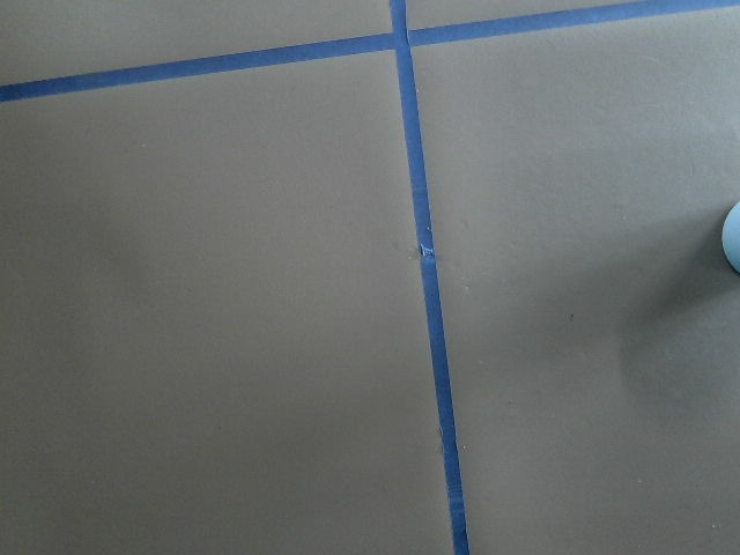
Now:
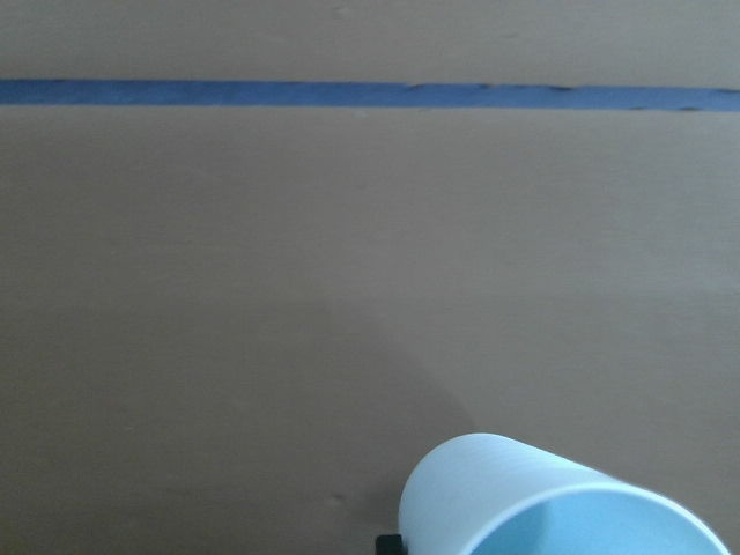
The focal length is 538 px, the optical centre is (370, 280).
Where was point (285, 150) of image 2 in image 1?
[699, 38]
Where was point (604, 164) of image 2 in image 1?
out of view
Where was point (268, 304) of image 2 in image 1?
[696, 136]
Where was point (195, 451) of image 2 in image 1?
[658, 229]
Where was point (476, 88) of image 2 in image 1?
out of view
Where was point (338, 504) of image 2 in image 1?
out of view
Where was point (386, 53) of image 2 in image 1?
out of view
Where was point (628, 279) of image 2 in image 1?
out of view
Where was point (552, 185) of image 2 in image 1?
out of view
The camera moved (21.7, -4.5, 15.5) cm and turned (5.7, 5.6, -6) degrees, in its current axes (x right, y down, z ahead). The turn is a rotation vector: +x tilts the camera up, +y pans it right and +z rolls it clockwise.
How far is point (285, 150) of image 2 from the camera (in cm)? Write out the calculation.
In image 1: (699, 38)
Lens distortion: small
Corrected for the turn = (699, 38) rotated by (-5.7, -5.6, 6) degrees = (639, 140)
Shift in x = 639 - 285 = 354 px
Pixels from centre = 639 - 370 = 269 px
Depth = (focal length × move right - pixels from centre × move ahead) / shift = (538 × 21.7 - 269 × 15.5) / 354 = (11674.6 - 4169.5) / 354 = 7505.1 / 354 = 21.2 cm
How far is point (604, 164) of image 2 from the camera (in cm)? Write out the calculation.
In image 1: out of view, so can't triangulate
Depth ≈ 22.1 cm
